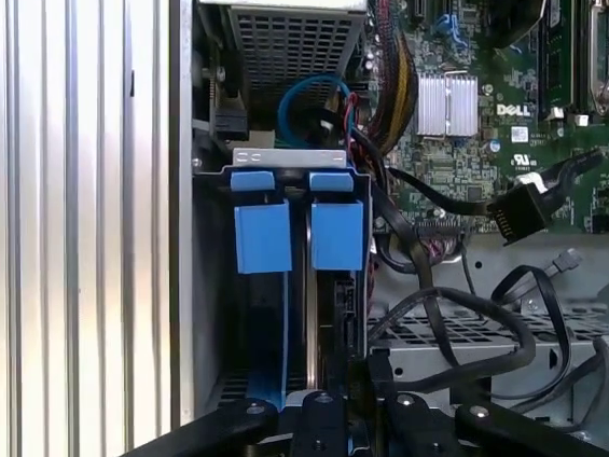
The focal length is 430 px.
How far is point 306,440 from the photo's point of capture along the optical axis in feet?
0.30

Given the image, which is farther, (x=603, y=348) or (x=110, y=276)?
(x=110, y=276)

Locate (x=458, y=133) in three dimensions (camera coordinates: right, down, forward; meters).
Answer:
(0.110, -0.068, 0.300)

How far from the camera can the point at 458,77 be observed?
0.988 feet

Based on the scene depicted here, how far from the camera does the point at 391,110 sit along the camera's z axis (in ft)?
0.76

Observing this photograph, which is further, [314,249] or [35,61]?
[35,61]

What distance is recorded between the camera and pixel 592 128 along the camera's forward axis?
315 mm

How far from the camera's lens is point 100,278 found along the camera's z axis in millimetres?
318

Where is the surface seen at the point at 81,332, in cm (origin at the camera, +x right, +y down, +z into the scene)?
(-16.5, 7.7, 31.7)

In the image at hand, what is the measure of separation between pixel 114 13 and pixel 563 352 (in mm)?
376

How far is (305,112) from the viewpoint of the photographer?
24.4 centimetres

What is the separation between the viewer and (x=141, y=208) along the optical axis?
1.054ft

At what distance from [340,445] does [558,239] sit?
1.001 ft

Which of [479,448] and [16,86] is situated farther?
[16,86]

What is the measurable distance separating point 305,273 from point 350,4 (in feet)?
0.34

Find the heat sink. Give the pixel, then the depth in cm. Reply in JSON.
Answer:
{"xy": [450, 106], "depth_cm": 30.1}

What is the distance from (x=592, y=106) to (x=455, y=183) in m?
0.12

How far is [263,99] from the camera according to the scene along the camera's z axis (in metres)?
0.25
